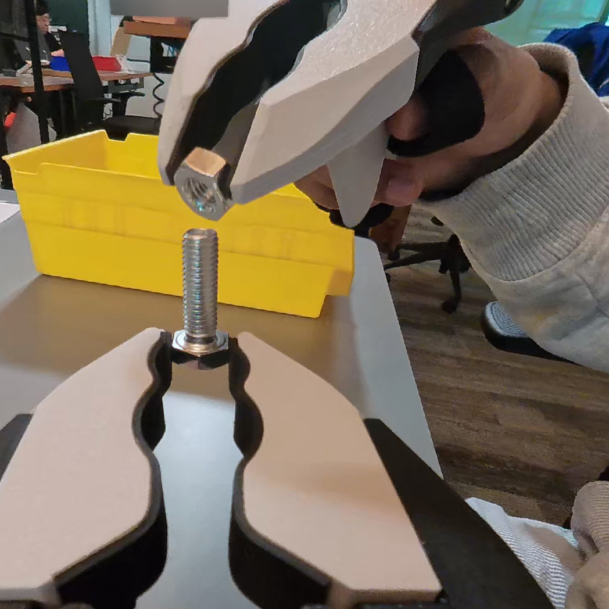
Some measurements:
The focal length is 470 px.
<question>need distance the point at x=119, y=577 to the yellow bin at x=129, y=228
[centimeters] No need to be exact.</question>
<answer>36 centimeters</answer>
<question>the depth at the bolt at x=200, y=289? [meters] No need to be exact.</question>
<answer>0.12 meters</answer>
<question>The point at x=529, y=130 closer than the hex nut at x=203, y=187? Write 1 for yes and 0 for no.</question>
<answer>0</answer>
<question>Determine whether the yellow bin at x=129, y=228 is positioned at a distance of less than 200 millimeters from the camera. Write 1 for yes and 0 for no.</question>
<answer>0</answer>
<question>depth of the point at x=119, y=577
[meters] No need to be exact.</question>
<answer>0.06 meters</answer>
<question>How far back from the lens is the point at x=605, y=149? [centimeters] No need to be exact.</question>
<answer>25 centimeters</answer>
